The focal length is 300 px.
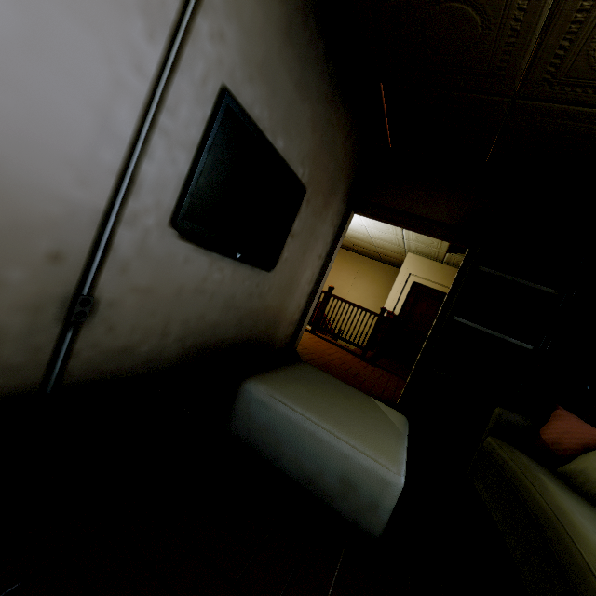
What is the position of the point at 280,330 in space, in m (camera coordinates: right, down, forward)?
(-0.22, 0.40, 3.74)

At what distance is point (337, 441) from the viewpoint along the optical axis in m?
1.42

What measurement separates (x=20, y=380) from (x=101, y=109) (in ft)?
4.04

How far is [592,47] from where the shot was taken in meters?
1.65

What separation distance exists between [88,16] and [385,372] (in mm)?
5433

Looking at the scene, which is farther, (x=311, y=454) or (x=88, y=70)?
(x=311, y=454)

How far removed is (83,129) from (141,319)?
1010mm

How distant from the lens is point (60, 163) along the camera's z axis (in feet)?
3.80

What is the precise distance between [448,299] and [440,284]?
4.88 meters

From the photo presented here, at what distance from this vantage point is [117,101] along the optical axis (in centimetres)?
124

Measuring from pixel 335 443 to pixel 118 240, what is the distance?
1.45m

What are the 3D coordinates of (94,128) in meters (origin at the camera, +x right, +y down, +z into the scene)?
(-0.83, -0.69, 1.21)

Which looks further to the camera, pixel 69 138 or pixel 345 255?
pixel 345 255

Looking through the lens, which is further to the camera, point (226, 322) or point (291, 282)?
point (291, 282)

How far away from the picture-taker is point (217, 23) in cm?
148

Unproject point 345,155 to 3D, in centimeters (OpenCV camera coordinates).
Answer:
(53, -160, 336)

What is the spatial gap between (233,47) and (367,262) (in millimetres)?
11090

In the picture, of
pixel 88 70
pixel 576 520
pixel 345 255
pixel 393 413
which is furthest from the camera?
pixel 345 255

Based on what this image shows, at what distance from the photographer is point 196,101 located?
60.9 inches

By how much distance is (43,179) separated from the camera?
1.13 metres

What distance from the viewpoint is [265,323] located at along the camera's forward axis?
3.29 meters

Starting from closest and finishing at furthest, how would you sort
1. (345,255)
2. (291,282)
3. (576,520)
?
(576,520) → (291,282) → (345,255)

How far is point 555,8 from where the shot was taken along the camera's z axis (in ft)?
5.10
